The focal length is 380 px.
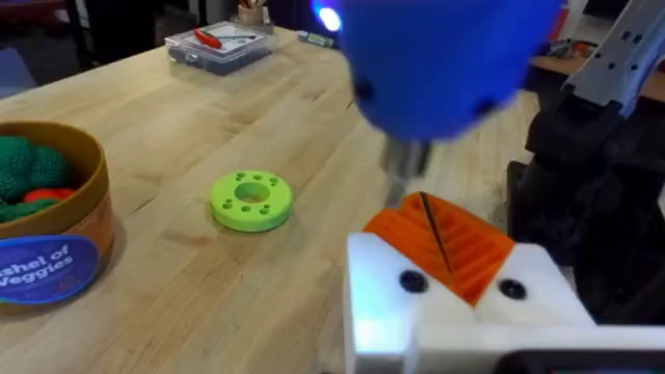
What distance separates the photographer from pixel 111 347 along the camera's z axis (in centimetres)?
27.8

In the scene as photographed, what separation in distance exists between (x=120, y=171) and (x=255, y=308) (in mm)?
248

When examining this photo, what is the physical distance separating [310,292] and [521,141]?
504 mm

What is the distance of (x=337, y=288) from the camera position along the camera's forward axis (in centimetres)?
35.1

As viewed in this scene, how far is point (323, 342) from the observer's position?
0.306 metres

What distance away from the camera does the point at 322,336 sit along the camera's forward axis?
31.0 cm

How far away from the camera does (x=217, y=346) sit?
0.290 metres

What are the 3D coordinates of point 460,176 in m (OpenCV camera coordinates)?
(0.188, -0.021, 0.541)

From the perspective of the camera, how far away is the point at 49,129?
32.4cm

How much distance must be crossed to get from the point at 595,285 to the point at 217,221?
1.312ft

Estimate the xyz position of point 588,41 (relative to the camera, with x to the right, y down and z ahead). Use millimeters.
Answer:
(1344, -777, 1961)

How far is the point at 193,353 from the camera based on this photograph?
0.283 m

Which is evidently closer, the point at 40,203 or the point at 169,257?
the point at 40,203

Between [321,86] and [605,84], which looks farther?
[321,86]

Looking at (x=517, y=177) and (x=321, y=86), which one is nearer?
(x=517, y=177)

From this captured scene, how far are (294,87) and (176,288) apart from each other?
480mm

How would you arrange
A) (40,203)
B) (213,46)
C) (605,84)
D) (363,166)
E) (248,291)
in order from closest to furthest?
1. (40,203)
2. (248,291)
3. (605,84)
4. (363,166)
5. (213,46)

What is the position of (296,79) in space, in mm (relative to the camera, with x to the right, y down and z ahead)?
(-65, -220, 746)

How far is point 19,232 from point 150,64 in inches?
21.57

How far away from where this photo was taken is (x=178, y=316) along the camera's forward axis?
1.003 feet

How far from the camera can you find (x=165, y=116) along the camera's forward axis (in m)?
0.556

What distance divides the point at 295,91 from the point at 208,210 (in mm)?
357

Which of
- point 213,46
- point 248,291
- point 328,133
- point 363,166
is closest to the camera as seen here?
point 248,291
